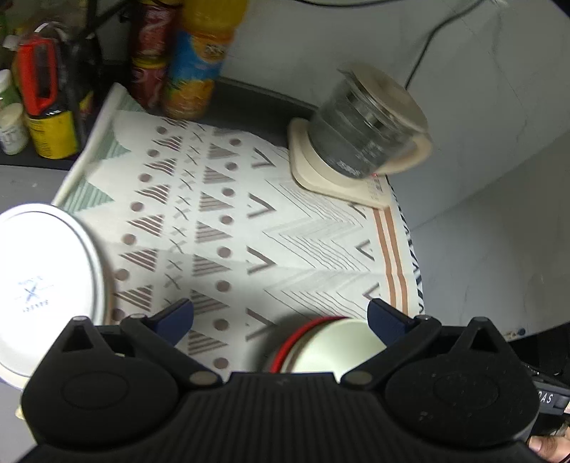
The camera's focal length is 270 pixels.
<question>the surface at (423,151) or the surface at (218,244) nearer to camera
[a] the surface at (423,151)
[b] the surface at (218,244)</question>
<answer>b</answer>
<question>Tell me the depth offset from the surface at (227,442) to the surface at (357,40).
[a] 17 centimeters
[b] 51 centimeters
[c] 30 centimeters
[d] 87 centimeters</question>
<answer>c</answer>
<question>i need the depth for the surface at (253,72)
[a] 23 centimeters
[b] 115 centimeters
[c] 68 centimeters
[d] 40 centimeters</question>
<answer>d</answer>
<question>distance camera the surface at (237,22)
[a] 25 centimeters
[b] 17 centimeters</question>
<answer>a</answer>
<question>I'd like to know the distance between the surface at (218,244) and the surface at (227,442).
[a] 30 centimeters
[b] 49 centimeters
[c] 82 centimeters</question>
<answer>a</answer>
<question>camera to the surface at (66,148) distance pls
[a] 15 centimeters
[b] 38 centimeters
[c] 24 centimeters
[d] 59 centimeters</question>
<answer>c</answer>
